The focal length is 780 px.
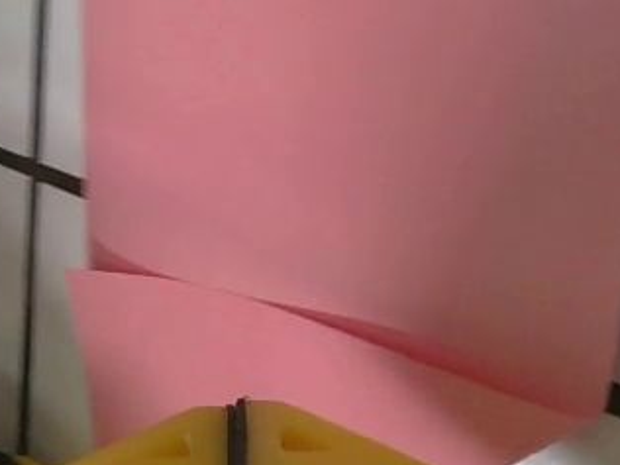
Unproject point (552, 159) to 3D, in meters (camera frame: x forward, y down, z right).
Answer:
(0.096, -0.009, 0.029)

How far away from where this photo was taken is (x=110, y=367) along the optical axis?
0.152 metres

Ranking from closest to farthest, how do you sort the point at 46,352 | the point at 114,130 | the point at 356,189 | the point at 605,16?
the point at 605,16 → the point at 356,189 → the point at 114,130 → the point at 46,352

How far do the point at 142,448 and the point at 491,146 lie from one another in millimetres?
55

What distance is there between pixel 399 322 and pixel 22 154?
0.299 ft

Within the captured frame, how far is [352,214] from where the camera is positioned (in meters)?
0.113

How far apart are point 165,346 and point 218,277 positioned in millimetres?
20

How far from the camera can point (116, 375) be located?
15.2 centimetres

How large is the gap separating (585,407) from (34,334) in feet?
0.377

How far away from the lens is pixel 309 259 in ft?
0.392

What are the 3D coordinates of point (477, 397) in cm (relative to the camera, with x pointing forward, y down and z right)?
(10.7, 2.1, 2.2)

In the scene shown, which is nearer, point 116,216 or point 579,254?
point 579,254

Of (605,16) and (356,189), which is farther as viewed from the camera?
(356,189)

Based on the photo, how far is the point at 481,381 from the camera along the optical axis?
0.107 metres

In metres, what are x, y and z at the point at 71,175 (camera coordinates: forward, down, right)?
(0.150, -0.011, -0.047)

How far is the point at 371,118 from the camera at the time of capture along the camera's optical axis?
109mm

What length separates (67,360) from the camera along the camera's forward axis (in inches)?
6.32

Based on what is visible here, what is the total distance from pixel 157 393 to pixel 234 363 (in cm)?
2.1

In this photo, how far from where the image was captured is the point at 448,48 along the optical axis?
0.100 m

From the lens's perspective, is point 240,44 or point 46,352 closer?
point 240,44

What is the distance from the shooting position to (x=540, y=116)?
9.5 cm

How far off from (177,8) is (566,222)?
7.0cm

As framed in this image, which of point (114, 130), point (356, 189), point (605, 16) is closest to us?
point (605, 16)
